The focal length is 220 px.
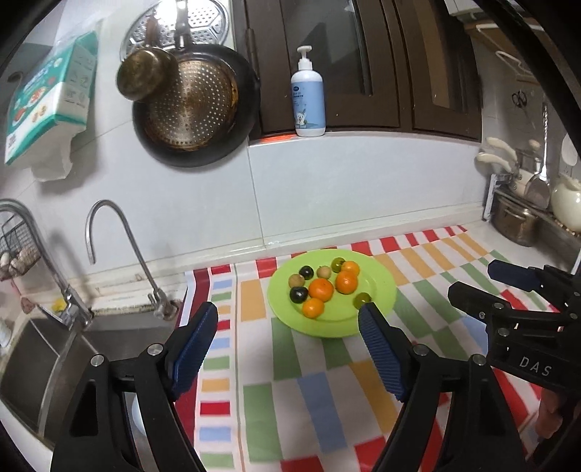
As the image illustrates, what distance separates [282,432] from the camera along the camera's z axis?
186mm

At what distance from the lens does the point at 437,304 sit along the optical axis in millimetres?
312

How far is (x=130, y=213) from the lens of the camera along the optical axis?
369 mm

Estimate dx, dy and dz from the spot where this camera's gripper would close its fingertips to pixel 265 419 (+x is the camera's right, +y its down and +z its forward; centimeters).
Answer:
(-2.5, 16.7, 7.1)

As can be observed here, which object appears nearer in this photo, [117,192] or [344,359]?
[344,359]

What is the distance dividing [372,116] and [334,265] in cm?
35.3

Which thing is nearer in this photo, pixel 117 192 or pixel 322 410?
pixel 322 410

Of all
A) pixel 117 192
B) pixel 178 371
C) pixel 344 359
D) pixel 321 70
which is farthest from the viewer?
pixel 321 70

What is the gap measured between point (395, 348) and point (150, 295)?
1.269 feet

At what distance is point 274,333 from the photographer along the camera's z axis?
31.9 centimetres

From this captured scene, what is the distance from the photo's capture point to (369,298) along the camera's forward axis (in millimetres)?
322

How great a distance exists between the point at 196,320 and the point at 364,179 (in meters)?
0.43

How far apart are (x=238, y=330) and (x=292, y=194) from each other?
0.867 ft

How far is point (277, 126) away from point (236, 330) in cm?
39.1

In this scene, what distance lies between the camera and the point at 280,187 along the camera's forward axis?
0.41 metres

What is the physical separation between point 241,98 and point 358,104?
27.8 cm

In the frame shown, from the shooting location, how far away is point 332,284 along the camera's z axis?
0.36 meters

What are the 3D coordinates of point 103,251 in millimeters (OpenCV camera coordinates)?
(-435, 10, 392)

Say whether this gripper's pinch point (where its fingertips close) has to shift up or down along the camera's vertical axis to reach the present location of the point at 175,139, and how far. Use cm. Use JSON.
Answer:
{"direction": "up", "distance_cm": 20.4}

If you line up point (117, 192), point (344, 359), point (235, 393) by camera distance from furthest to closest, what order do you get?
point (117, 192), point (344, 359), point (235, 393)

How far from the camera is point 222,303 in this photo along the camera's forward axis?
1.267 feet

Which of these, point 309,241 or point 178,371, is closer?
point 178,371

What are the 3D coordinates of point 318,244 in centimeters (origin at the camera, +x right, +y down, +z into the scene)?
(6.4, -0.4, 47.0)

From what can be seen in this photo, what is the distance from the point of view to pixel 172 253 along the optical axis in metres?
0.43

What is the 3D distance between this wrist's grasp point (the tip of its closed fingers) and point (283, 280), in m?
0.27

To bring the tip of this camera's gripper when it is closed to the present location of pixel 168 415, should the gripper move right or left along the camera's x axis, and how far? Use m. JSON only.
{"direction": "left", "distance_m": 0.034}

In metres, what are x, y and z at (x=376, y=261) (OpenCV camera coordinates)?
(0.171, 0.029, 0.408)
